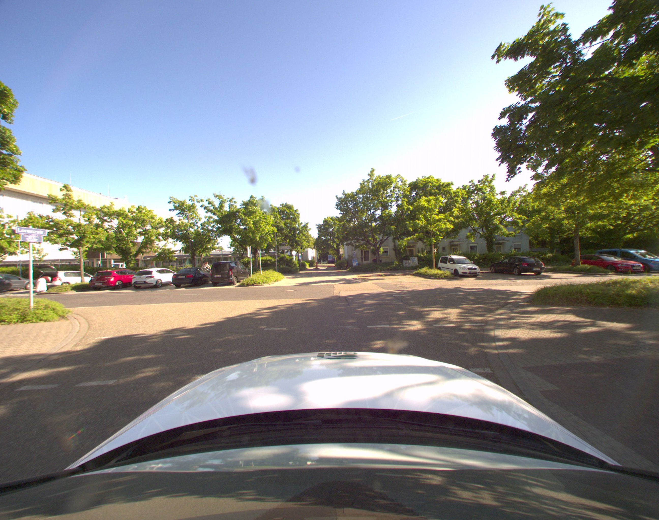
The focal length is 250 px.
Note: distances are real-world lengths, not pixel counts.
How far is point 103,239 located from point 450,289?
3190cm

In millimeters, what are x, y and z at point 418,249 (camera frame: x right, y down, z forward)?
(12838, -1359, 37519)

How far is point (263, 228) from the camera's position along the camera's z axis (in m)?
18.2

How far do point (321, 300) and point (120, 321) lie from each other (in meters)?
6.08

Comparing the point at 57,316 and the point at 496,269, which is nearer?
the point at 57,316

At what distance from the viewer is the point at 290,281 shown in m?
19.2

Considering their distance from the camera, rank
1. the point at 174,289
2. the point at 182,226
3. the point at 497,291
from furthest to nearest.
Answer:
the point at 182,226
the point at 174,289
the point at 497,291

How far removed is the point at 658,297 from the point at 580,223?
17.6 m

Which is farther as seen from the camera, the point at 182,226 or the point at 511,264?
the point at 182,226

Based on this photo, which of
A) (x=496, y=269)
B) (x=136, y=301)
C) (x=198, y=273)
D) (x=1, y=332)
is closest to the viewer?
(x=1, y=332)

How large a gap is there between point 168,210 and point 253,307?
24326 mm

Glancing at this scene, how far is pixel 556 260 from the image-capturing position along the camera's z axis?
27.4 metres

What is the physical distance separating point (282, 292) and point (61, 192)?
19.4 m

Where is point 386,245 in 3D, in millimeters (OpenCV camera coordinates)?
(7993, -1957, 37522)

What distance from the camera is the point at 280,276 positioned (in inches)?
804

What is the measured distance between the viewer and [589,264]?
2001 centimetres

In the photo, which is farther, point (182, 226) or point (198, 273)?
point (182, 226)

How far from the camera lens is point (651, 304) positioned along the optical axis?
6.09 m

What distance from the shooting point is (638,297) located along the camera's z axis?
628 cm

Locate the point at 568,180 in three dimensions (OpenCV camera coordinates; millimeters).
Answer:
(9083, -2983, 9545)

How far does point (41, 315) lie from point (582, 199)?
63.8 ft

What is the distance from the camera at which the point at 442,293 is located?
10066mm

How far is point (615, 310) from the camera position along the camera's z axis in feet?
19.4
